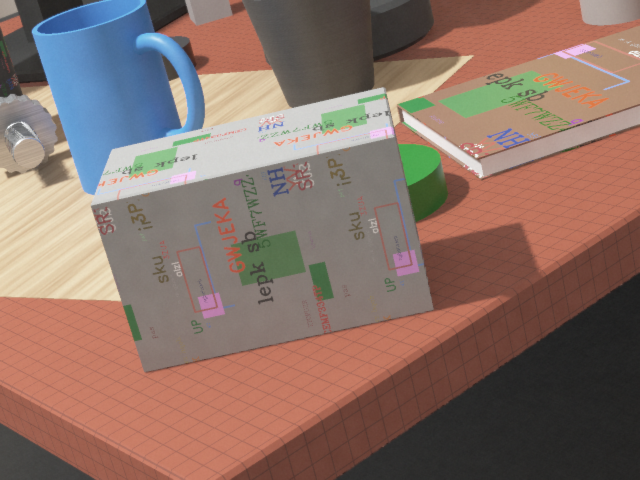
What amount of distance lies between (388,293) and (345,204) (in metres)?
0.04

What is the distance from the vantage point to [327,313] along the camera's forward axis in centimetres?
57.4

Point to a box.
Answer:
(262, 231)

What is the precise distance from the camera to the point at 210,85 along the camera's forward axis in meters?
0.97

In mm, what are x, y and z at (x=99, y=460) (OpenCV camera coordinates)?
(-89, 89, 556)

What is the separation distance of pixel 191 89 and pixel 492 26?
0.868 ft

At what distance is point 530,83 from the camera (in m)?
0.78

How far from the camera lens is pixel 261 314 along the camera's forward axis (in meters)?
0.57

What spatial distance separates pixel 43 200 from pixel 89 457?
293mm

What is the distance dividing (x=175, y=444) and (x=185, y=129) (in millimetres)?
295

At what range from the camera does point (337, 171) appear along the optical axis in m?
0.55

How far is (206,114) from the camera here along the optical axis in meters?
0.91

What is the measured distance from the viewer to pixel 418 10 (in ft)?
3.08

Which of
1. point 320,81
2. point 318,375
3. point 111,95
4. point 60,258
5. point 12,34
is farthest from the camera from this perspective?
point 12,34

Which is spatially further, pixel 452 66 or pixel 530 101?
pixel 452 66

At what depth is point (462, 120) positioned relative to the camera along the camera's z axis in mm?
745

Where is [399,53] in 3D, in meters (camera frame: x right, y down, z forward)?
(0.054, -0.126, 0.935)

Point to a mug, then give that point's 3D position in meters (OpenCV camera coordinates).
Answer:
[114, 81], at (-0.115, -0.089, 0.777)
